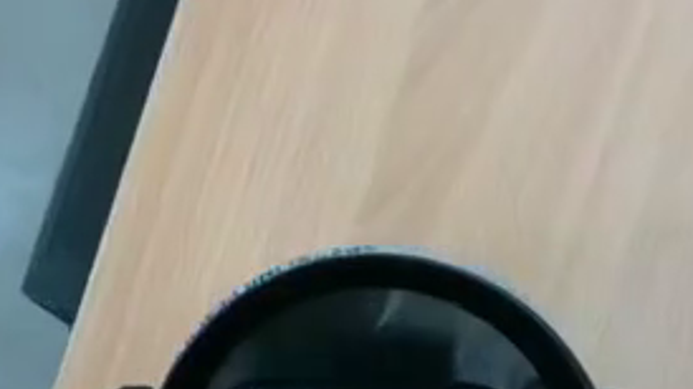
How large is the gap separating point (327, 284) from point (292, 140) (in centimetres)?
16.2

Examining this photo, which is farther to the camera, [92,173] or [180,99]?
[92,173]

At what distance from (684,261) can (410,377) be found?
0.178 m

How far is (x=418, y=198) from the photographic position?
0.252 meters

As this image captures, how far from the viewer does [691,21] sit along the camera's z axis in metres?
0.261

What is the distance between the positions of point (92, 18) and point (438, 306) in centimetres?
132.1

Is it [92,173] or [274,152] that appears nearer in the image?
[274,152]

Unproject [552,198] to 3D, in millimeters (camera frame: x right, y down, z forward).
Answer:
(62, 2, 251)

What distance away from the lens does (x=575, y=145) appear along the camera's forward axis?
0.255m

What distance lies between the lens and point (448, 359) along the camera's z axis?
9.5 cm

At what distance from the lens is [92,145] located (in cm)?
96.3

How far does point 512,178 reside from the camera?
25.3 centimetres

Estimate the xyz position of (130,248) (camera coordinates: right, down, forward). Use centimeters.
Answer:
(-6.7, 1.7, 25.1)

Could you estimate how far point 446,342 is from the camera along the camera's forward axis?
0.096m

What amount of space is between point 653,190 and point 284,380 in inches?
7.32

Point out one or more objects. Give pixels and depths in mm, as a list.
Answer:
- light wood shelf board (545,99): 257 mm

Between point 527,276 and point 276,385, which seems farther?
point 527,276

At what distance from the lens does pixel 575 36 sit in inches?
10.29
